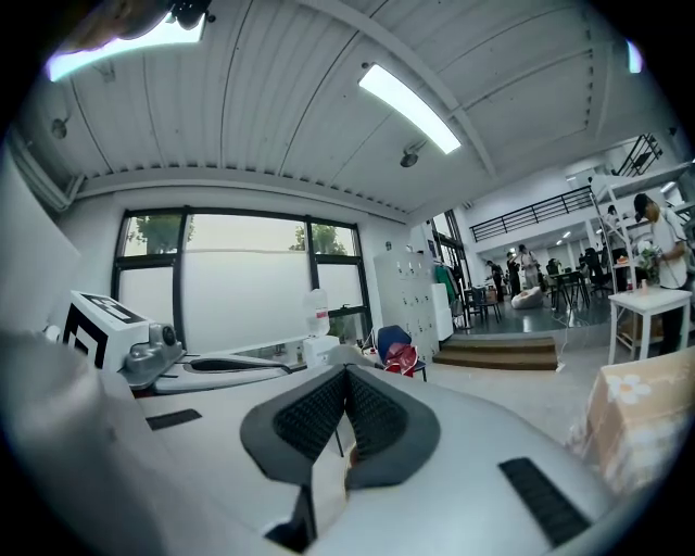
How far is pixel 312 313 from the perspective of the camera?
1589 millimetres

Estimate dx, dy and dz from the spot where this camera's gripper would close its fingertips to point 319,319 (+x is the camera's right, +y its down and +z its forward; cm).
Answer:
(-27.0, 31.2, 149.4)

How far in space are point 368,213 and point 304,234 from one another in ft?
3.893

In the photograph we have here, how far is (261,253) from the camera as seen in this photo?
197.8 cm

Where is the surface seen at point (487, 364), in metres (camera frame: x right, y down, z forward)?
(1.866, 1.089, 1.682)

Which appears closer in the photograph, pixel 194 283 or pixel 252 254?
pixel 194 283

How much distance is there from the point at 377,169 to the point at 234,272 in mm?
2269

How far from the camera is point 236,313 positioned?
1714 millimetres

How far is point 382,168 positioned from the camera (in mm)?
1950

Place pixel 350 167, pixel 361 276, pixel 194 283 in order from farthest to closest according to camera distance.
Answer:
pixel 361 276 → pixel 350 167 → pixel 194 283

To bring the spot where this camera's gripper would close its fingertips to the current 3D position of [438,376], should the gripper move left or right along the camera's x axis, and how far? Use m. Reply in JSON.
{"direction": "right", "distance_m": 1.238}

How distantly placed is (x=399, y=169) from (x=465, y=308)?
11.677 ft

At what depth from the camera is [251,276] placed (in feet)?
6.152

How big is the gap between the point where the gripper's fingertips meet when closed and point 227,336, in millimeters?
2123

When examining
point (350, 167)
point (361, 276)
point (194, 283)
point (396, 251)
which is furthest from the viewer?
point (361, 276)

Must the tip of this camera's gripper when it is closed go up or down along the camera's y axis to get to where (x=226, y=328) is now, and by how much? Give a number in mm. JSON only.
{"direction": "down", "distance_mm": 473}

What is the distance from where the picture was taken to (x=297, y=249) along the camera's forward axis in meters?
2.258

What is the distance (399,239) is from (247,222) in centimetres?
262.9

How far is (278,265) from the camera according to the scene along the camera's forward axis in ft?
6.822

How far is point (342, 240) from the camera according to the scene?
2.747m

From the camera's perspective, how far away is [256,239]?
197.3 cm

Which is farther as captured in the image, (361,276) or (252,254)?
(361,276)

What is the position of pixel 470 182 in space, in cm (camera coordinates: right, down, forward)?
(208.1, -169.6, 215.0)

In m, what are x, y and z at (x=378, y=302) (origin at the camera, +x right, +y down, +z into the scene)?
(0.477, 0.301, 2.518)

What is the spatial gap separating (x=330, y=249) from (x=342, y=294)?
74.7 centimetres

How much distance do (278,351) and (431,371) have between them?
2.135 metres
